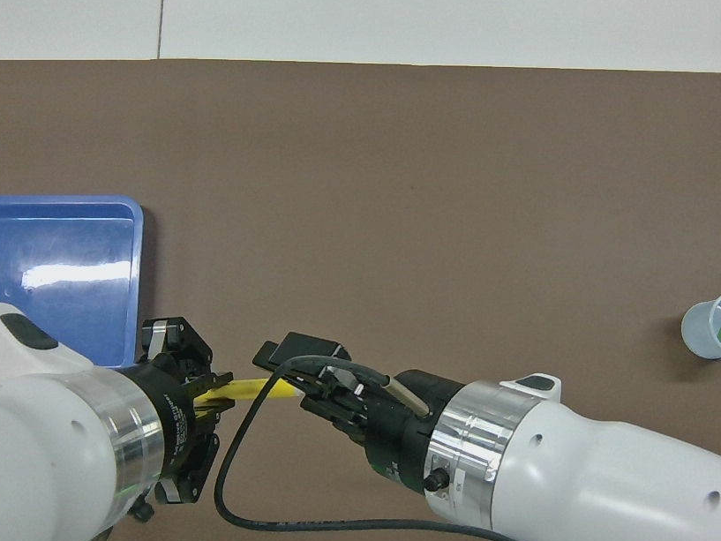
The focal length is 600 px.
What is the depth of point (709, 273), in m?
0.892
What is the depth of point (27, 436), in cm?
24.4
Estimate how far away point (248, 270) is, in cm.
88.8
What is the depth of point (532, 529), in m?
0.317
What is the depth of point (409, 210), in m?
0.900
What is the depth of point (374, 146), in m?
0.921
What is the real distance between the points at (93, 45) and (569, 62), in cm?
73.7
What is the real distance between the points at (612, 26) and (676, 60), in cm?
11.3
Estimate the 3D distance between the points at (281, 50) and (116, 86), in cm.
26.0
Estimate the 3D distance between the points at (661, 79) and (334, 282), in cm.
59.3
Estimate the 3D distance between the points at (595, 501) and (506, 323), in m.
0.596
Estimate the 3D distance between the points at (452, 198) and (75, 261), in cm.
56.2
